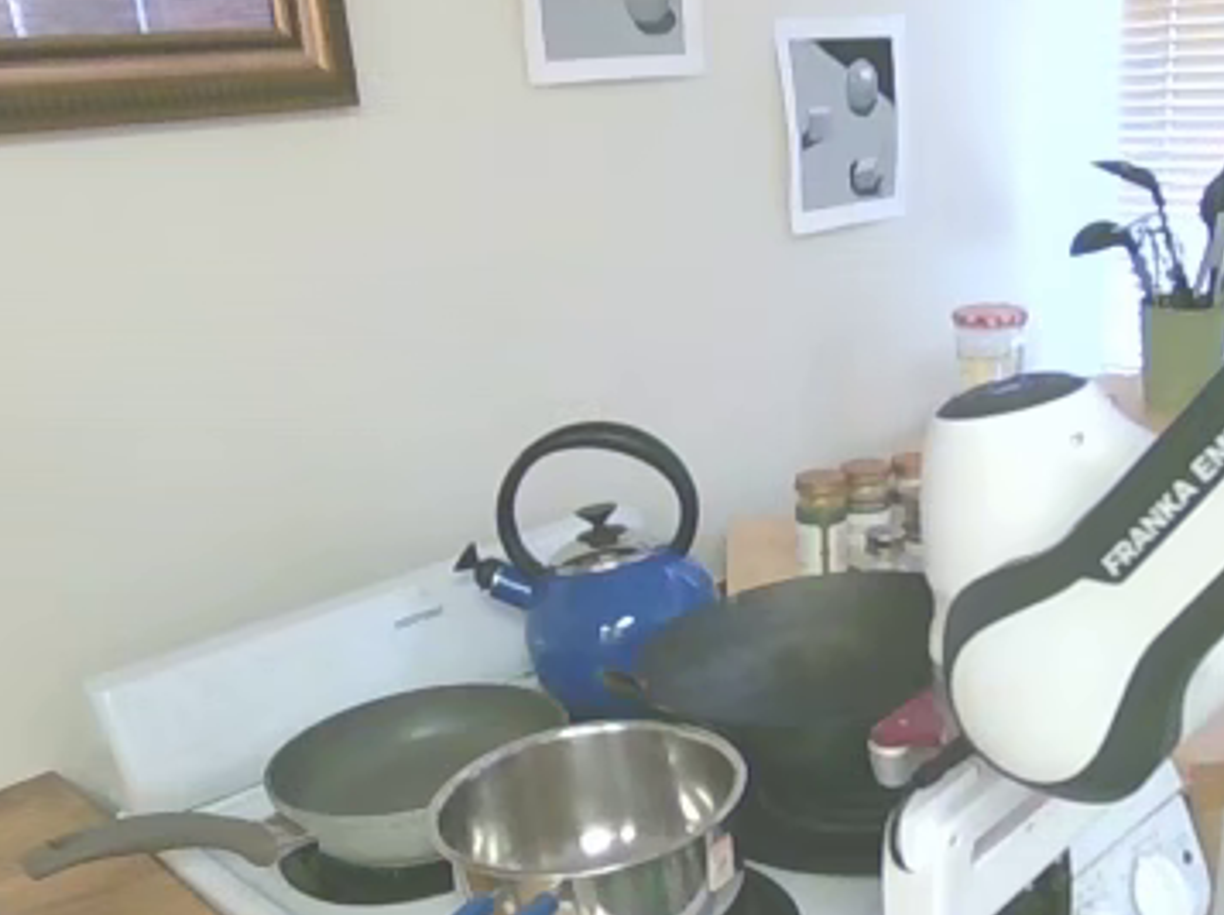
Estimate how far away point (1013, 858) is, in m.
0.668
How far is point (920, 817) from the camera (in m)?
0.629
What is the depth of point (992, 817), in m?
0.647
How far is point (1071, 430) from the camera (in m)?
0.574
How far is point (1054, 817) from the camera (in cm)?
68.8
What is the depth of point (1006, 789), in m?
0.649
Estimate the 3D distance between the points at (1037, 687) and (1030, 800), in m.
0.196
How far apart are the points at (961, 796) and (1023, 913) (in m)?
0.109
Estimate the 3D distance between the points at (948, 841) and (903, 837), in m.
0.021
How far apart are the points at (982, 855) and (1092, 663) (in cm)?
19.6
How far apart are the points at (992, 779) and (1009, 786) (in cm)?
1.2
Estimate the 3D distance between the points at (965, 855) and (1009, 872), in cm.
4.5
